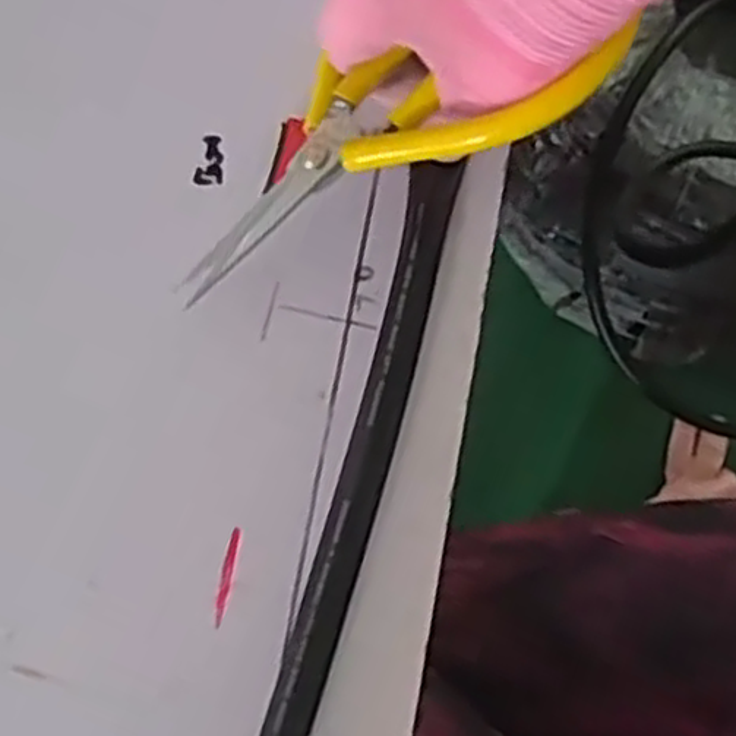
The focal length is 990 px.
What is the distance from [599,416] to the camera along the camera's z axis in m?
1.139

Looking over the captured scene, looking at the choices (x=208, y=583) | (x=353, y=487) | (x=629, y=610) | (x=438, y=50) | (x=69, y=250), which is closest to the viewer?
(x=438, y=50)

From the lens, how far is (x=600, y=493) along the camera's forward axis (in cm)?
113.6

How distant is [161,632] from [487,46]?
34.5cm

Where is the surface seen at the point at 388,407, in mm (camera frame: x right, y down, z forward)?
(6, 11, 312)

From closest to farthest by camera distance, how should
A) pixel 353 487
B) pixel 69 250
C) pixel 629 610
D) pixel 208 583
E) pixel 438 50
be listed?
pixel 438 50 → pixel 353 487 → pixel 629 610 → pixel 208 583 → pixel 69 250

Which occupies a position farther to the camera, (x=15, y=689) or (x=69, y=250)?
(x=69, y=250)

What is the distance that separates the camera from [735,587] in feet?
1.454

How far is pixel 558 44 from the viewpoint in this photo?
10.19 inches

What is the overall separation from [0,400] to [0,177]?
0.130m

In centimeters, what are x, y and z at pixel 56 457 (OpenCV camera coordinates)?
(-16.6, 4.6, 53.6)

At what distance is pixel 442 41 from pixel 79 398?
0.355m

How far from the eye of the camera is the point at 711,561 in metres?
0.460

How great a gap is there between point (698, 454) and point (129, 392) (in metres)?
0.629

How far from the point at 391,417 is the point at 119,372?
11.76 inches

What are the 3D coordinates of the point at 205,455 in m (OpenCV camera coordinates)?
(-0.090, 0.047, 0.558)

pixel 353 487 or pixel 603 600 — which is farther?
pixel 603 600

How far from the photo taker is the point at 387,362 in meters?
0.312

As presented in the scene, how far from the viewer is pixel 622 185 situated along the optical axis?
0.851 m

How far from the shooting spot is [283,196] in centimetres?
30.7

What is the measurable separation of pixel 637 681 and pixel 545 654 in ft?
0.125

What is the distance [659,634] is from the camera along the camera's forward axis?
1.416 ft
